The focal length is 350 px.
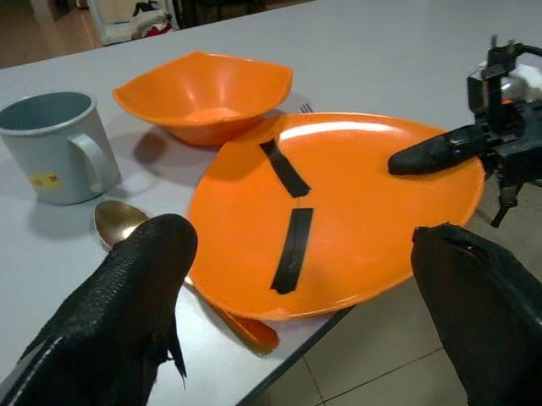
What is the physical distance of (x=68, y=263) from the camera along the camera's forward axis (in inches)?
10.54

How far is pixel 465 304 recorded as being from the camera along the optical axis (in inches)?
2.95

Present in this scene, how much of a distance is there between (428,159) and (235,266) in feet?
0.577

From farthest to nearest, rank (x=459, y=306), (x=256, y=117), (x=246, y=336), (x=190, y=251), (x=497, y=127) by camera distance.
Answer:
(x=256, y=117) → (x=497, y=127) → (x=246, y=336) → (x=190, y=251) → (x=459, y=306)

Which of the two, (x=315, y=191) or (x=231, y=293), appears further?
(x=315, y=191)

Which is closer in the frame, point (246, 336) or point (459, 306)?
point (459, 306)

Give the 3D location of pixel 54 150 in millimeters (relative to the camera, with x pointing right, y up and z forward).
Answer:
(-179, 44, 275)

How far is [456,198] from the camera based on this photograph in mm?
257

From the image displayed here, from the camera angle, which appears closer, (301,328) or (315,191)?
(301,328)

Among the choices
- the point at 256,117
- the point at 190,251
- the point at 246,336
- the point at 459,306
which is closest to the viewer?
the point at 459,306

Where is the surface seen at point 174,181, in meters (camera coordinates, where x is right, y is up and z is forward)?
(-0.100, 0.023, 0.338)

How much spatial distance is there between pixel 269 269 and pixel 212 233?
5.7 centimetres

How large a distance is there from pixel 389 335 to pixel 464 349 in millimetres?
880

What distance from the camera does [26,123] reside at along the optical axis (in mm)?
310

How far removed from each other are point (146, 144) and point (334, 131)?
210 mm

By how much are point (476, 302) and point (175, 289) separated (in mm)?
67

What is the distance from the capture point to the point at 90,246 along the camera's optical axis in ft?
0.914

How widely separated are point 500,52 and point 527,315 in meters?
0.281

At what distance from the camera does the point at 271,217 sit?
0.291 metres

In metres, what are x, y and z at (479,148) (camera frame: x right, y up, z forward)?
(0.156, 0.044, 0.266)

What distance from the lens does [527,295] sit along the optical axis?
0.204ft

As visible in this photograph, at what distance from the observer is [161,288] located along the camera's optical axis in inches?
2.94

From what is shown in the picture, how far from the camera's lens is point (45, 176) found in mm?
289
